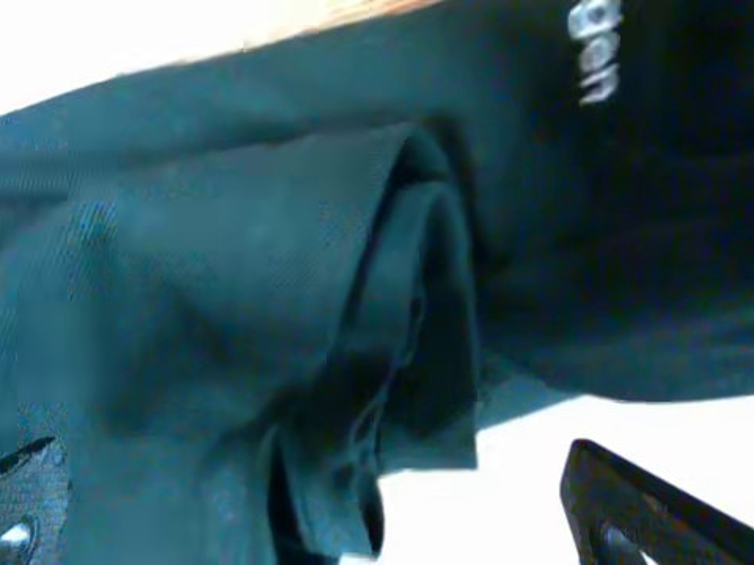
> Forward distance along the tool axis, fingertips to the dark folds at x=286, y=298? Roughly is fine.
4 cm ahead.
